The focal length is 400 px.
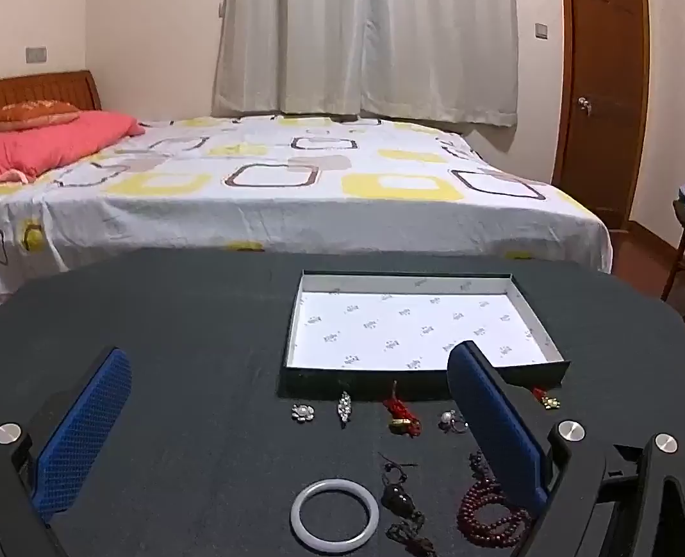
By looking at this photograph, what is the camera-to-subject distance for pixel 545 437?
0.244 ft

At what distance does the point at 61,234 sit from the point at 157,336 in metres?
0.520

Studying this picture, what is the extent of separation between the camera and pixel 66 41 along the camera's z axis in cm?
150.5

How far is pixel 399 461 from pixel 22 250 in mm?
963

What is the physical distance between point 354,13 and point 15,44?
1732 mm

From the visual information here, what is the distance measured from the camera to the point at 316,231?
757mm

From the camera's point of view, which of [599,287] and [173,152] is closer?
[599,287]

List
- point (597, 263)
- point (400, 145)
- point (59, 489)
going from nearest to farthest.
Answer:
1. point (59, 489)
2. point (597, 263)
3. point (400, 145)

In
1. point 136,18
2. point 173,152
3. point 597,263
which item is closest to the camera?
point 597,263

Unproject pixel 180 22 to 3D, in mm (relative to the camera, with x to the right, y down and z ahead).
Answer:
(-863, -1412, 1695)

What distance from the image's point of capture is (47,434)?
64mm

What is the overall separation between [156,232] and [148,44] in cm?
171.9

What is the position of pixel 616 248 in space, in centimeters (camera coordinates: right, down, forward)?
(178.8, -13.8, 208.5)

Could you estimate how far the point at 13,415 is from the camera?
295 mm

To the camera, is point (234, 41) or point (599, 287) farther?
point (234, 41)

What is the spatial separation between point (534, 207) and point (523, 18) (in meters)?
1.727

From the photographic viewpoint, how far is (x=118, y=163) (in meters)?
1.051

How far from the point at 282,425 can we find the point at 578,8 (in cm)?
263.2

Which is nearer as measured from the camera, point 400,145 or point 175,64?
point 400,145

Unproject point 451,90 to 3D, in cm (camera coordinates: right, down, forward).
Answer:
(60.5, -96.9, 185.9)

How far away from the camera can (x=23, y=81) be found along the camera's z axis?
1209 mm

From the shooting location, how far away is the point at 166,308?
52.3cm

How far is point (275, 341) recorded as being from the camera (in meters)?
0.479
